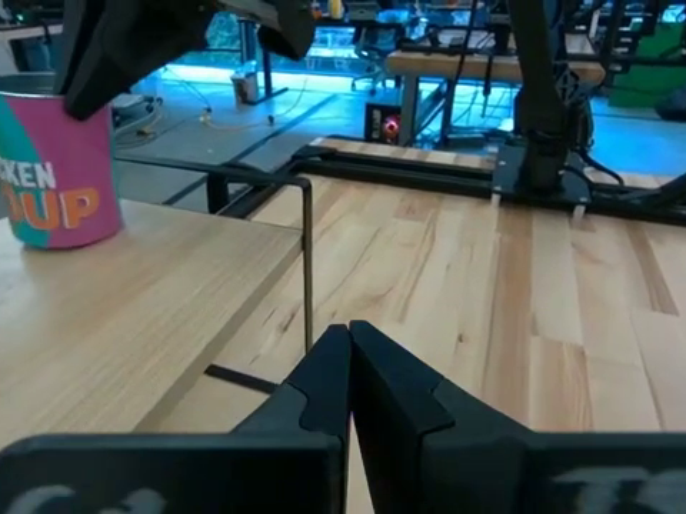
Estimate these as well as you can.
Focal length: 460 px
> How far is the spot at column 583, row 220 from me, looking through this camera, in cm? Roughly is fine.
About 64 cm.
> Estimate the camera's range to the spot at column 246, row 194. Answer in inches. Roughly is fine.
About 25 in.
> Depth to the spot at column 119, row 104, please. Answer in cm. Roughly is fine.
About 368 cm.
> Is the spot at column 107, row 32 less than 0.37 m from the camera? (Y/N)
Y.
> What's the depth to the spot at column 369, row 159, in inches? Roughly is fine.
About 30 in.
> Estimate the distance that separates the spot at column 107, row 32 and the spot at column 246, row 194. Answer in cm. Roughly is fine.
About 44 cm.
